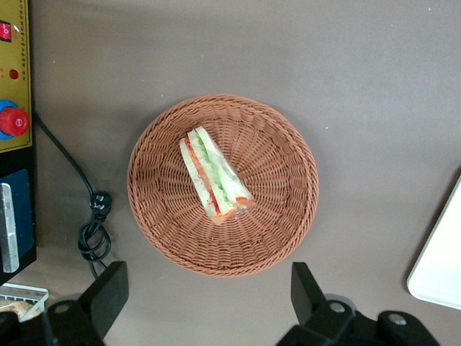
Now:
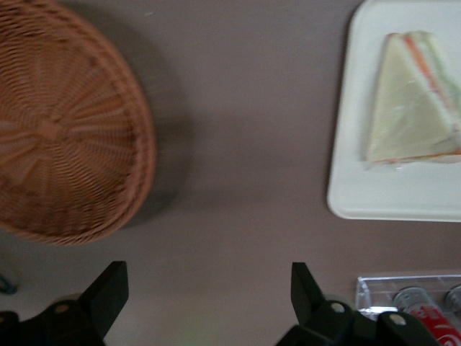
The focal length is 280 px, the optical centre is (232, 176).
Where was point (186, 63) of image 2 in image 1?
[344, 164]
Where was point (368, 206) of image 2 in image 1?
[437, 291]
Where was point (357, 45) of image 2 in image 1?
out of view
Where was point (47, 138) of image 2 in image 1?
hidden
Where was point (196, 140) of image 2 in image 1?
[329, 216]
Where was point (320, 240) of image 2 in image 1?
[393, 307]
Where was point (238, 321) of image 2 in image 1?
out of view
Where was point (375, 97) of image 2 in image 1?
out of view
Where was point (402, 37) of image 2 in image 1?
out of view
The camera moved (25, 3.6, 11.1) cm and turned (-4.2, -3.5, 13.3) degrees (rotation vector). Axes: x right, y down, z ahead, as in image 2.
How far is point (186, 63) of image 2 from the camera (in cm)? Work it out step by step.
Same point in image 1: (344, 164)
Lens distortion: small
Corrected for the turn = (344, 164) rotated by (4.2, 3.5, -13.3) degrees = (357, 114)
Parallax in x = 357 - 186 = 171 px
Pixels from centre = 357 - 232 = 125 px
Depth = (focal length * move right - pixels from centre * move ahead) / parallax = (280 * 25 - 125 * 11.1) / 171 = (7000 - 1387.5) / 171 = 5612.5 / 171 = 32.8 cm
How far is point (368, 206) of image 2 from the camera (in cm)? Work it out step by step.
Same point in image 1: (437, 291)
Lens distortion: small
Corrected for the turn = (437, 291) rotated by (4.2, 3.5, -13.3) degrees = (479, 220)
Parallax in x = 479 - 368 = 111 px
Pixels from centre = 479 - 232 = 247 px
Depth = (focal length * move right - pixels from centre * move ahead) / parallax = (280 * 25 - 247 * 11.1) / 111 = (7000 - 2741.7) / 111 = 4258.3 / 111 = 38.4 cm
